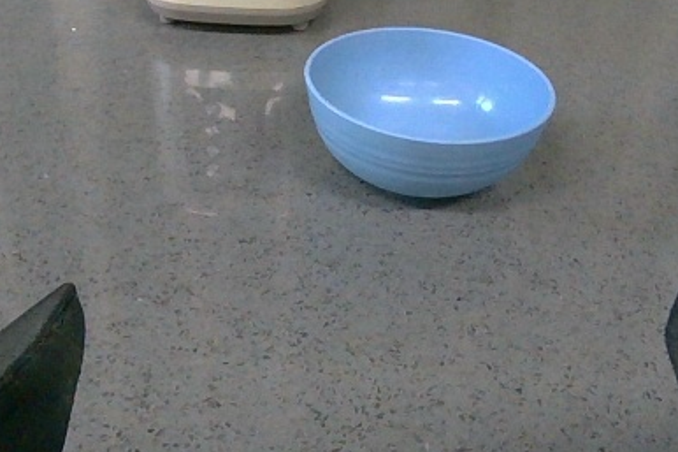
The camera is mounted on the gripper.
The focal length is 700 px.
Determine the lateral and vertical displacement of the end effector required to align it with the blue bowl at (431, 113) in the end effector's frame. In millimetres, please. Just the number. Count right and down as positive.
72, 125
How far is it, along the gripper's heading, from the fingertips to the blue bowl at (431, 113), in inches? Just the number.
12.7
